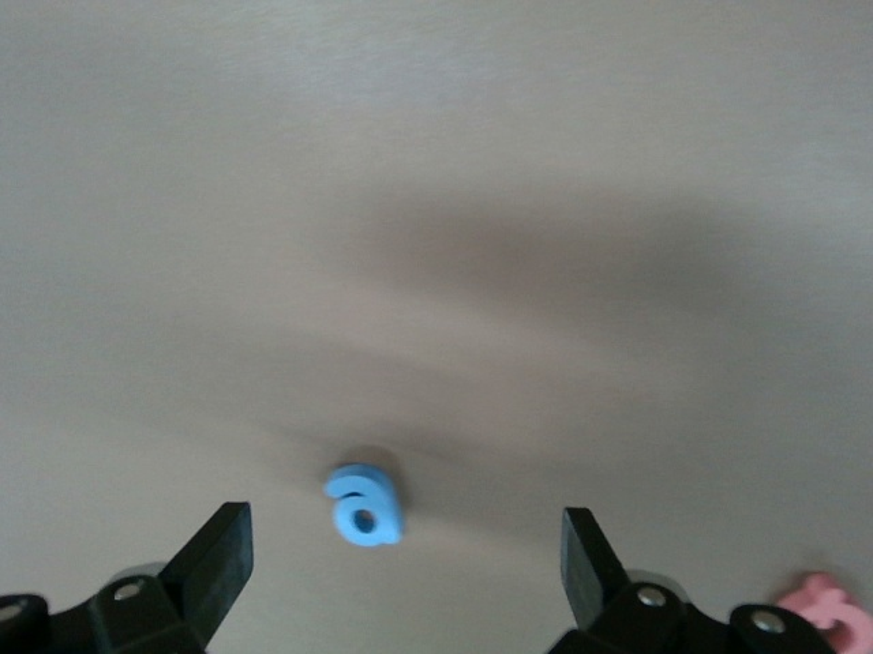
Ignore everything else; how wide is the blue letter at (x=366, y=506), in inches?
Looks like 1.0 inches.
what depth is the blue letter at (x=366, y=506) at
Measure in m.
0.202 metres.
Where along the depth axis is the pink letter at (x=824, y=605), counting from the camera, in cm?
Looks like 19.2 centimetres.
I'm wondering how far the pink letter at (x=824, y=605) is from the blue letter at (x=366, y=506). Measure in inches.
Straight line: 6.8 inches.
